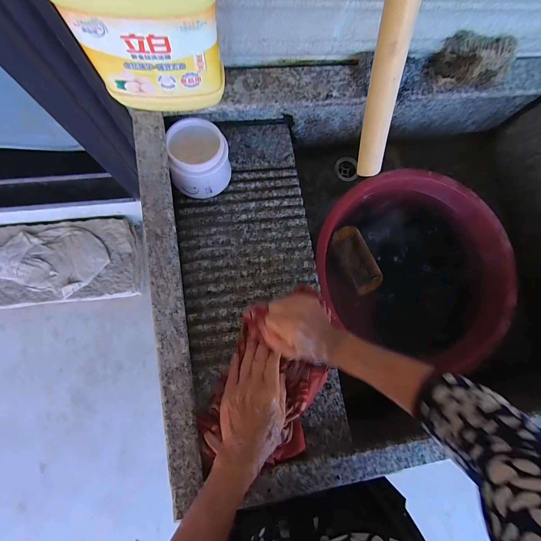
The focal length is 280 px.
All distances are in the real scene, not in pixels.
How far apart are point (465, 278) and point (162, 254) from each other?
551 millimetres

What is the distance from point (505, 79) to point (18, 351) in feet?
5.17

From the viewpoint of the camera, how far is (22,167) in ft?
2.85

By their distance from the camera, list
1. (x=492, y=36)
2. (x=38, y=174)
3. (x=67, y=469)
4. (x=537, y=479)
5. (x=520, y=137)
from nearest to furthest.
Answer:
(x=537, y=479), (x=492, y=36), (x=520, y=137), (x=38, y=174), (x=67, y=469)

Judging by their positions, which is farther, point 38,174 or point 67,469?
point 67,469

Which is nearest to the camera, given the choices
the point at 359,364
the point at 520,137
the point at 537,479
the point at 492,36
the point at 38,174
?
the point at 537,479

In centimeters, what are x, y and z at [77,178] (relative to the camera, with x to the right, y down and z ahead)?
(-58.8, -28.0, 85.9)

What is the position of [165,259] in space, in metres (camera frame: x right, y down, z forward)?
(-0.138, -0.014, 0.371)

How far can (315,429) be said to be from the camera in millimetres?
402

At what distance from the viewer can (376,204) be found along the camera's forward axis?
54.7 cm

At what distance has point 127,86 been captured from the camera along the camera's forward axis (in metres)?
0.34

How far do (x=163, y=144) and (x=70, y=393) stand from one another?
1073 millimetres

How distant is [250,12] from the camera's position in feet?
1.11

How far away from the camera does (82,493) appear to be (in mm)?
986

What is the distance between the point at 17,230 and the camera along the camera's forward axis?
949mm

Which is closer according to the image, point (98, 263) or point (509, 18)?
point (509, 18)

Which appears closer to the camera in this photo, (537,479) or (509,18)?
(537,479)

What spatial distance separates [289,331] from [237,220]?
0.693 ft

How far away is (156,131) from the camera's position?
39.1 centimetres

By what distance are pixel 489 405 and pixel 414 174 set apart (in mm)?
402

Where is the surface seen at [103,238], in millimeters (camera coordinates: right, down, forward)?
(-580, -111, 981)

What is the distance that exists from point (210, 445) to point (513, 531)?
294 millimetres

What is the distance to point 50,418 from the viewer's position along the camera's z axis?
102.0cm
